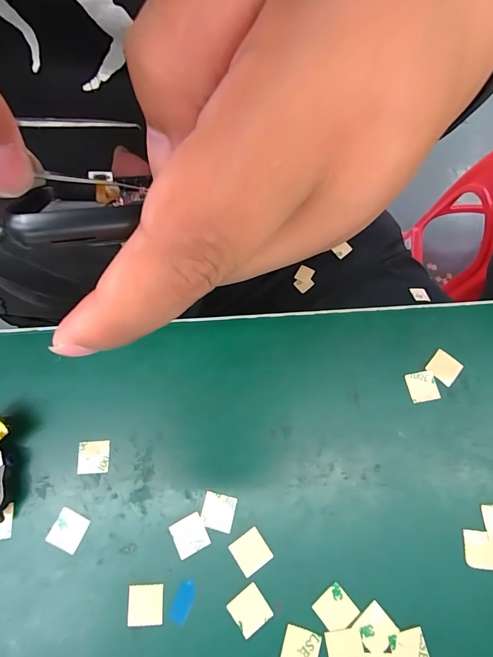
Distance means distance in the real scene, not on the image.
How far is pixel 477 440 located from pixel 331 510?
0.08 meters

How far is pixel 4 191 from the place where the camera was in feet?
0.30

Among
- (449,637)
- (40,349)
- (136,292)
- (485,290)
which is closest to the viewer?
(136,292)

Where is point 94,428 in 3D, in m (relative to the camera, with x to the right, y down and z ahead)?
(-0.079, 0.052, 0.183)

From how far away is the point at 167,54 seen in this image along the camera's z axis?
76mm

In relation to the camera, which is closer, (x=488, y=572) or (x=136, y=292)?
(x=136, y=292)

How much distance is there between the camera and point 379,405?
18.5 cm

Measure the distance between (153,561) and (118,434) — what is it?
0.06m

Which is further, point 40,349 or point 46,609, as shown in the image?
point 40,349

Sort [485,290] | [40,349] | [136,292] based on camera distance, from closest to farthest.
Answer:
[136,292] → [40,349] → [485,290]

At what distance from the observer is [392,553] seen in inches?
6.49

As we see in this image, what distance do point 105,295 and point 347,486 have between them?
150 mm

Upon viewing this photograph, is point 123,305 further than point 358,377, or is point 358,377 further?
point 358,377

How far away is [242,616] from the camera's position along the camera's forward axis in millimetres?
156

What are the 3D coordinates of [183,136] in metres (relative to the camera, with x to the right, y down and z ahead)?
(-0.016, -0.048, 0.089)

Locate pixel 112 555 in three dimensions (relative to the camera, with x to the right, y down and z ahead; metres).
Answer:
(-0.063, 0.106, 0.165)

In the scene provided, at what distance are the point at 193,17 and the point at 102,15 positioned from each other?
9.0 cm

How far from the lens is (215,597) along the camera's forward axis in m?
0.16

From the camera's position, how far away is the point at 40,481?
0.17 m

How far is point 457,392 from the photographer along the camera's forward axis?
18.7 cm

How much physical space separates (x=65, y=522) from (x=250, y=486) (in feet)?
0.29

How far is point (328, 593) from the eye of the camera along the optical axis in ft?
0.52
